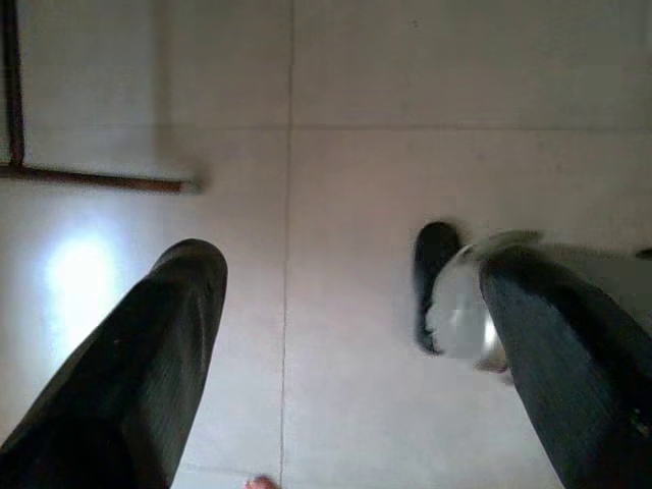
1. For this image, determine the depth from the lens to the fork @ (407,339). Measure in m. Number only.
no fork in this image
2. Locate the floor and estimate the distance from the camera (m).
(357,103), 0.619m
